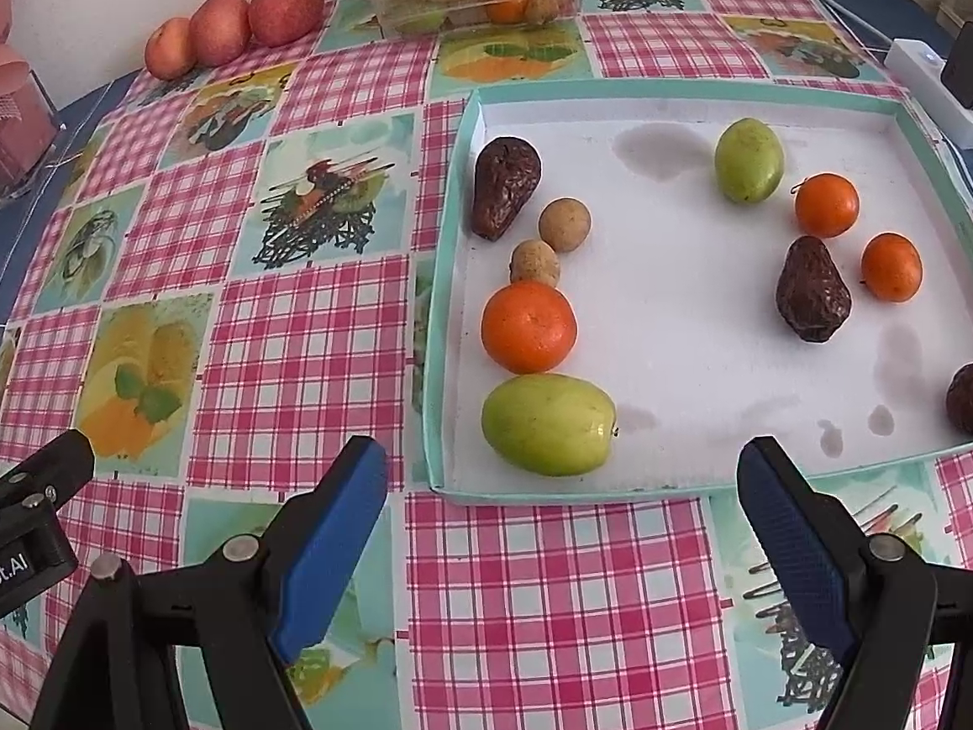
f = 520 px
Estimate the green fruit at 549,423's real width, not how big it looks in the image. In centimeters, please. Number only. 5.0
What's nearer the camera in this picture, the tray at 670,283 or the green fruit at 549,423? green fruit
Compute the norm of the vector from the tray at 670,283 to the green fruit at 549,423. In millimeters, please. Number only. 100
